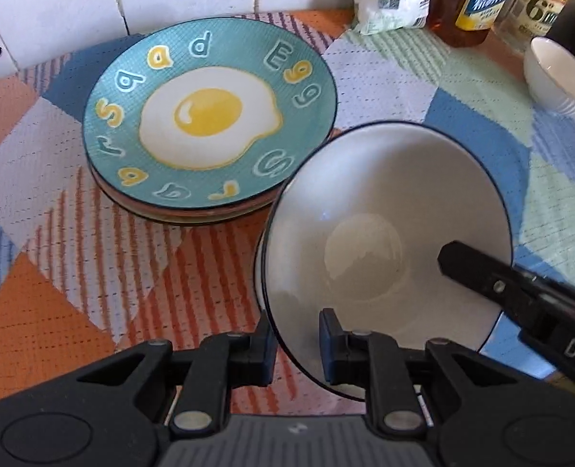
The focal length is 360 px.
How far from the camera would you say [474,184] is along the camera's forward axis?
0.490 ft

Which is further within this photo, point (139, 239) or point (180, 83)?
point (180, 83)

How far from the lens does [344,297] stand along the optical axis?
0.555 feet

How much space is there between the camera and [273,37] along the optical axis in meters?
0.286

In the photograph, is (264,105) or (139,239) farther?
(264,105)

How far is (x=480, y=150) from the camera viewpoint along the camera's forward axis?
30.9cm

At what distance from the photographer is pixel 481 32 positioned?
35.8 centimetres

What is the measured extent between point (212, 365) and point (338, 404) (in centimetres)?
16.8

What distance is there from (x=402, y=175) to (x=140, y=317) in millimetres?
193

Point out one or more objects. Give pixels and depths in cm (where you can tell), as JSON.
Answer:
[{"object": "teal fried-egg plate", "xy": [210, 115], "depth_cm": 27.1}, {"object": "small white ribbed bowl", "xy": [563, 81]}]

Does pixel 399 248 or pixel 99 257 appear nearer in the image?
pixel 399 248

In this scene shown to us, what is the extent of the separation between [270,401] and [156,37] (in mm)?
313

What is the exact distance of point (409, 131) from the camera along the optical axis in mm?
143

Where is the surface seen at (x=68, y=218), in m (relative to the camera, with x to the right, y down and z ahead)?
(-0.180, -0.012, 0.256)

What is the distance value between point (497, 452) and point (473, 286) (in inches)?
4.40

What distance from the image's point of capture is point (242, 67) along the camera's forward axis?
0.295 metres

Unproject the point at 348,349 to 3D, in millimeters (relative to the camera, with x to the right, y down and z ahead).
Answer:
(18, 34, 100)

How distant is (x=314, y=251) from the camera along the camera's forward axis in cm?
16.1
